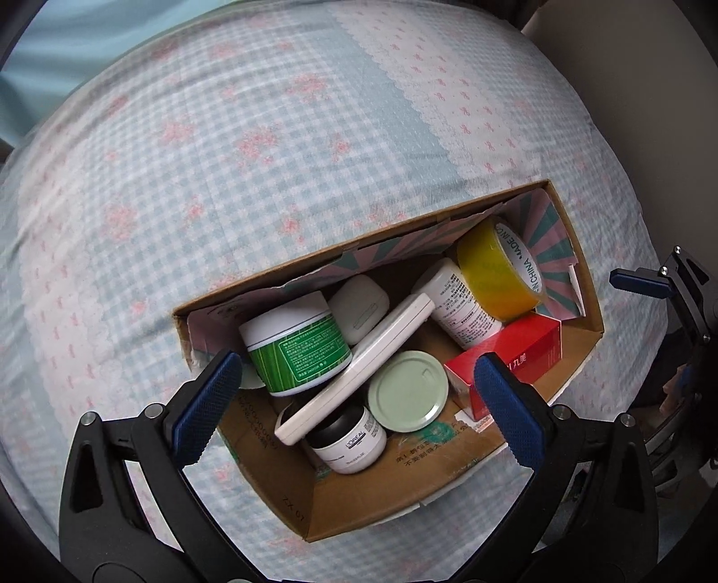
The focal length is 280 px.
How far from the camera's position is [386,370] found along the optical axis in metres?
0.18

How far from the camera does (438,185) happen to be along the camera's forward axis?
22.0cm

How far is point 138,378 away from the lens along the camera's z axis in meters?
0.14

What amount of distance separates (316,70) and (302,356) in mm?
271

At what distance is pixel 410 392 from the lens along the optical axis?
180 millimetres

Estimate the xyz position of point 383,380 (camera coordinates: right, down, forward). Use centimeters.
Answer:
(1.7, 5.6, 17.7)

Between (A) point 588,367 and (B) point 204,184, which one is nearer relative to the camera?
(B) point 204,184

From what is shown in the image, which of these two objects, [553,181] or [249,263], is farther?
[553,181]

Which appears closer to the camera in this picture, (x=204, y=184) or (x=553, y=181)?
(x=204, y=184)

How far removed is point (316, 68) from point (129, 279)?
0.26 m

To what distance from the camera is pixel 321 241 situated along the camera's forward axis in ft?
0.61

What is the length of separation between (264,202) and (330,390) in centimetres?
13.4

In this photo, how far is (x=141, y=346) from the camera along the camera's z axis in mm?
143

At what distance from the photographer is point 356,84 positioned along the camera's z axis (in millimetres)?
218

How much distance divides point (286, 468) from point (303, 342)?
0.289 feet

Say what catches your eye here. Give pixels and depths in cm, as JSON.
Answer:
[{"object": "green-labelled jar", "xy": [299, 342], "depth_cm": 14.2}, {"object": "white bottle", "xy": [461, 305], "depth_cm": 19.5}, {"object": "red Marubi box", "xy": [511, 354], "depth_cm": 17.1}, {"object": "white remote", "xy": [359, 367], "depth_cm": 16.0}, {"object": "pale green lid", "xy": [408, 389], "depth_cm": 18.0}, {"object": "yellow tape roll", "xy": [493, 268], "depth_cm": 18.5}]

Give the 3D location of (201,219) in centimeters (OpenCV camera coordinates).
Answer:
(-11.0, -5.4, 16.6)

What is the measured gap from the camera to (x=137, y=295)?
146 millimetres
